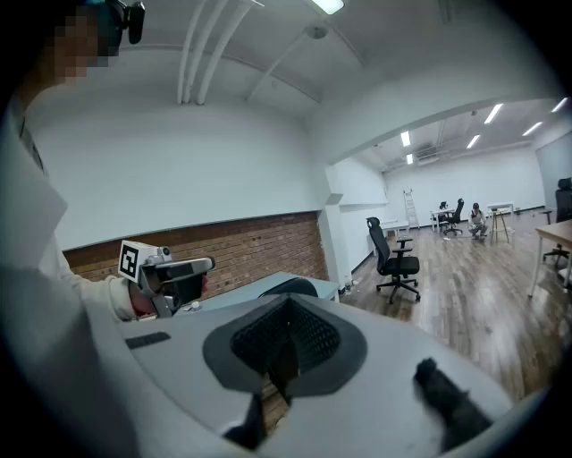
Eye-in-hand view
Q: distance between pixel <162, 227> and pixel <255, 268>? (in metres) 0.99 metres.
For the log: distance between pixel <335, 243> and pixel <384, 181>? (in metres) 6.35 metres.
How far apart, point to point, are pixel <191, 207> and pixel <181, 242>? (in metres) 0.33 metres.
For pixel <162, 227> and pixel <403, 290>, whose distance to the camera is larger? Pixel <403, 290>.
hey which is further back, pixel <255, 268> or pixel <181, 242> Pixel <255, 268>.
depth from camera for pixel <191, 207>
(in metres) 1.03 metres.
Which sits closer to the camera, pixel <384, 181> or pixel <335, 243>, in this frame? Pixel <335, 243>.
